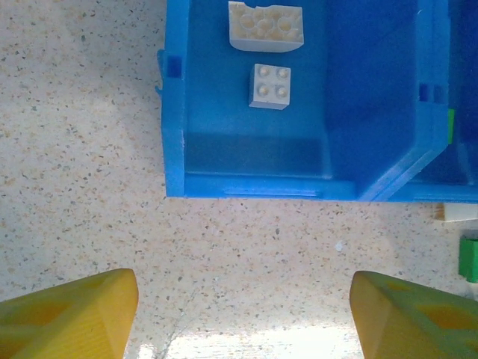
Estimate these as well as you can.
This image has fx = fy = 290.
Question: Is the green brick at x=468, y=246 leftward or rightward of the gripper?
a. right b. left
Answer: a.

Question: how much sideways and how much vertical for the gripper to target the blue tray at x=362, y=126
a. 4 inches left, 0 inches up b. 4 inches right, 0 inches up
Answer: b.

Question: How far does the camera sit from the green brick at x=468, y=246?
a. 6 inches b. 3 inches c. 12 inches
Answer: c.

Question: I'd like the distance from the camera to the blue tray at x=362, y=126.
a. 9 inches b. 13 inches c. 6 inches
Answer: a.

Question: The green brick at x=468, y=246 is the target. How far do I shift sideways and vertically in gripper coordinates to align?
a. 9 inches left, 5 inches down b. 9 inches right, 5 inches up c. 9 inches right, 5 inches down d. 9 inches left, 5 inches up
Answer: c.

